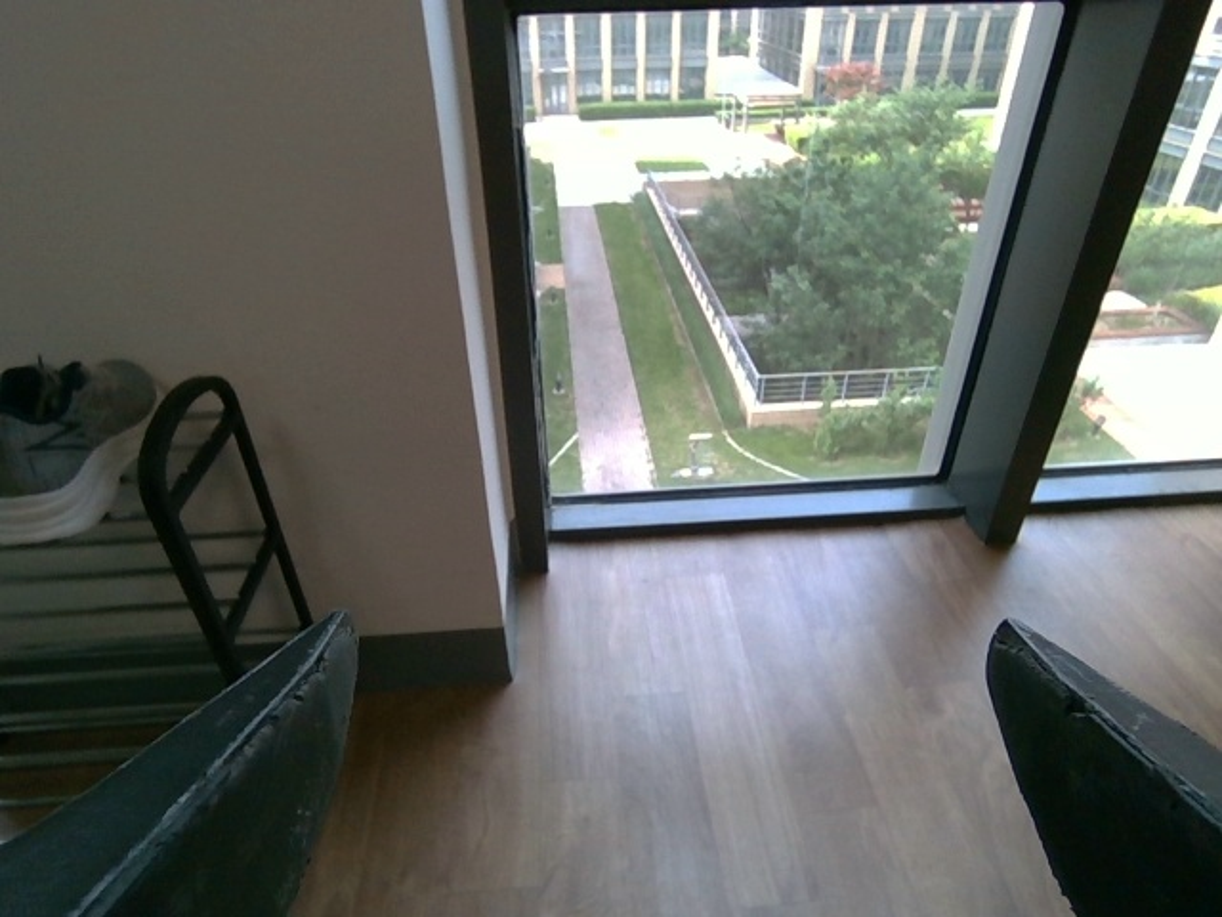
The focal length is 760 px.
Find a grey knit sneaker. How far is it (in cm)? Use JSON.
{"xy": [73, 421], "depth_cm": 63.2}
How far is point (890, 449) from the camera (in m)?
1.32
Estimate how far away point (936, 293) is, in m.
1.15
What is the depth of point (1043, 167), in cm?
101.0
